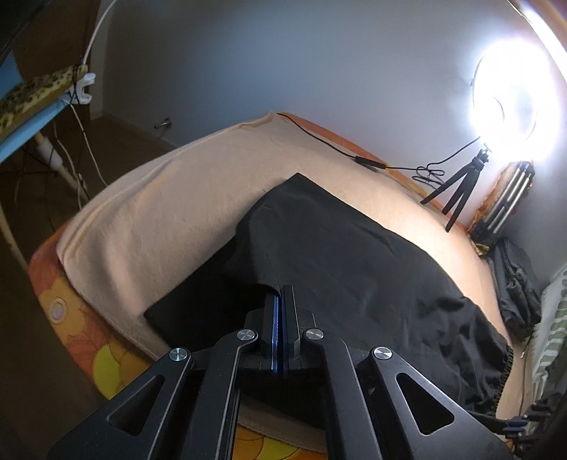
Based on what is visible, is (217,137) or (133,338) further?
(217,137)

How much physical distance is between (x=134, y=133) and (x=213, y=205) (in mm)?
910

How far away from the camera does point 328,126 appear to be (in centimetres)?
48.5

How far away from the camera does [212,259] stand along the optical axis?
16.6cm

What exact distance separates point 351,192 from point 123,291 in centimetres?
29.8

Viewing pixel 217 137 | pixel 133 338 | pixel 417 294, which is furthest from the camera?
pixel 217 137

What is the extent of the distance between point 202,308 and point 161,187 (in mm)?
139

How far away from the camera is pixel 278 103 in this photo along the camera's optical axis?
496 millimetres

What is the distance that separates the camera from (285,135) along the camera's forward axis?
1.205 feet

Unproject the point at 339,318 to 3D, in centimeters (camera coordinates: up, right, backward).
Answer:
(-6.6, 4.7, -16.2)

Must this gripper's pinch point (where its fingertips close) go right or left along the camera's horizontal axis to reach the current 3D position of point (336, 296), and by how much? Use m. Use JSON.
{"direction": "right", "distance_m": 0.047}

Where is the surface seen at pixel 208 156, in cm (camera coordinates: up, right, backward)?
(10.2, -9.2, -25.7)

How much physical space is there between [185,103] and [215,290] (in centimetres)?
71.4

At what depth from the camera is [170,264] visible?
0.15m

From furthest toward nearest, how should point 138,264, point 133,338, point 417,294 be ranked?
point 417,294, point 138,264, point 133,338

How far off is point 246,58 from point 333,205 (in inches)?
19.98

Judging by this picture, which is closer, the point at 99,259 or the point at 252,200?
the point at 99,259

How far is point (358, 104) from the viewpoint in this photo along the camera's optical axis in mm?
422

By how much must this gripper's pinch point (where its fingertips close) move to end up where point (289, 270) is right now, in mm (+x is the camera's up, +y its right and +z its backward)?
(8, 7, -44)

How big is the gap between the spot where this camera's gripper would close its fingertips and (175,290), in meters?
0.07

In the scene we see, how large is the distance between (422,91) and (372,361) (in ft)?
1.75

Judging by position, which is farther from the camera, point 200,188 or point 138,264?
point 200,188

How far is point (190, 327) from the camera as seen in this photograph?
4.92 inches

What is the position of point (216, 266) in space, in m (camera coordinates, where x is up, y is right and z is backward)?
(-0.023, -0.048, -0.161)

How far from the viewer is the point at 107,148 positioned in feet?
2.09

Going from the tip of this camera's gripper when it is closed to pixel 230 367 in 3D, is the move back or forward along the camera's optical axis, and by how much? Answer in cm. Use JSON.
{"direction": "back", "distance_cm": 6.9}

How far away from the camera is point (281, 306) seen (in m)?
0.10
